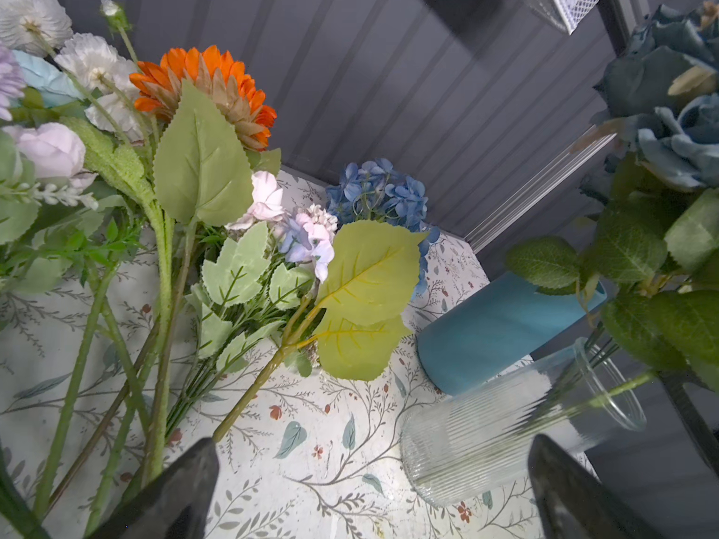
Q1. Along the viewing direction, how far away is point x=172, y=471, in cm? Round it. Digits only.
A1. 8

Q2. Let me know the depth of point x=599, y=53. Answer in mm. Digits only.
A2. 521

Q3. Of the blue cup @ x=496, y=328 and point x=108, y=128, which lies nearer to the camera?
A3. point x=108, y=128

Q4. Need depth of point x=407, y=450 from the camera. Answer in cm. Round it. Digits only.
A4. 33

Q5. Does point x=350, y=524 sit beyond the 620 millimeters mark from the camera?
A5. no

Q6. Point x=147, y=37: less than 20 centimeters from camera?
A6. no

